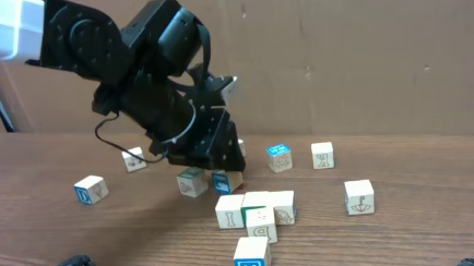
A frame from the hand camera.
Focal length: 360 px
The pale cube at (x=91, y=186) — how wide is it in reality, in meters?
0.043 m.
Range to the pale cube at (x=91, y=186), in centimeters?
51.1 cm.
